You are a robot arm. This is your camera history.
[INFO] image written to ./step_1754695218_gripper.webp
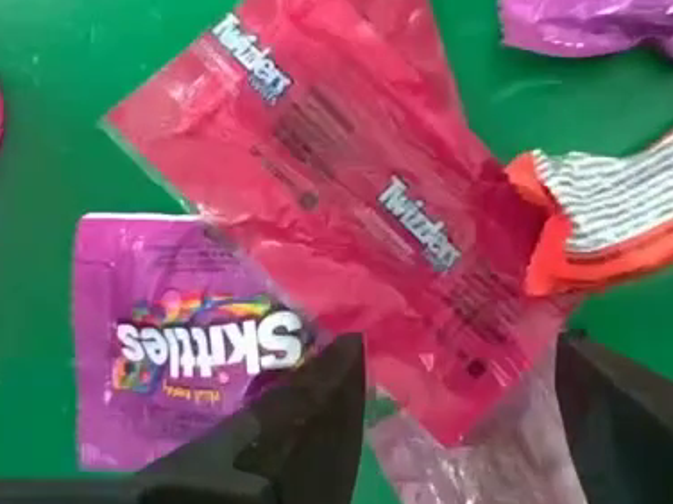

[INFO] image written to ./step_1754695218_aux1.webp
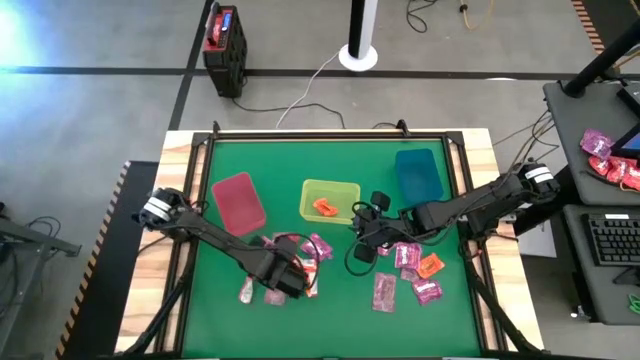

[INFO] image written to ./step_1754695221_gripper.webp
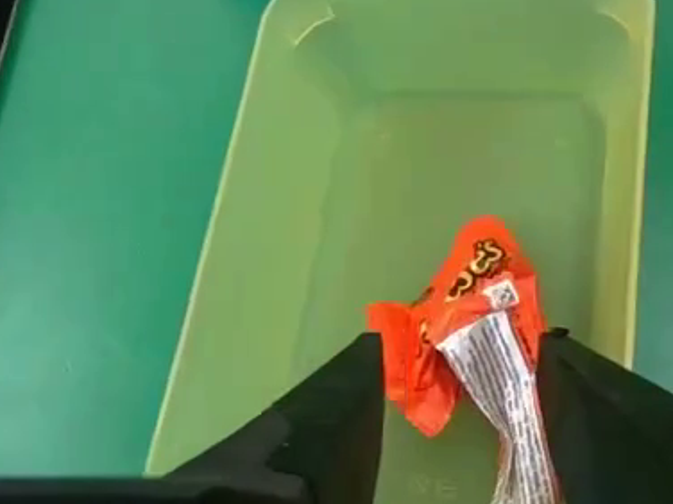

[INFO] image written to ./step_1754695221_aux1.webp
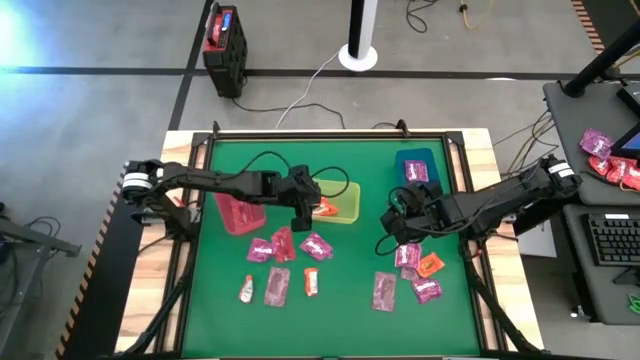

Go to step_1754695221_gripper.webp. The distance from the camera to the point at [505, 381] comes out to 17.2 cm.
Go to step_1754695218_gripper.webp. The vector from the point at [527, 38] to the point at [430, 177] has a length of 4.0 cm.
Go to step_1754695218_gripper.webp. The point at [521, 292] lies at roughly 13.5 cm from the camera.
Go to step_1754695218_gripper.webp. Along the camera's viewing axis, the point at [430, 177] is 13.5 cm out.
